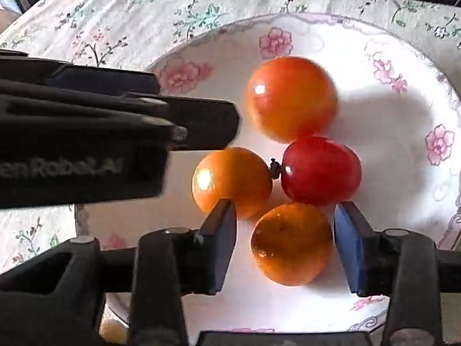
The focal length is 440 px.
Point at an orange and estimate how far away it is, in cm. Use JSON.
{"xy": [292, 243], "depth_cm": 15.4}
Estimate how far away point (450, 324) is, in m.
0.139
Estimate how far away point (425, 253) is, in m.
0.085
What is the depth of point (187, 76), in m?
0.237
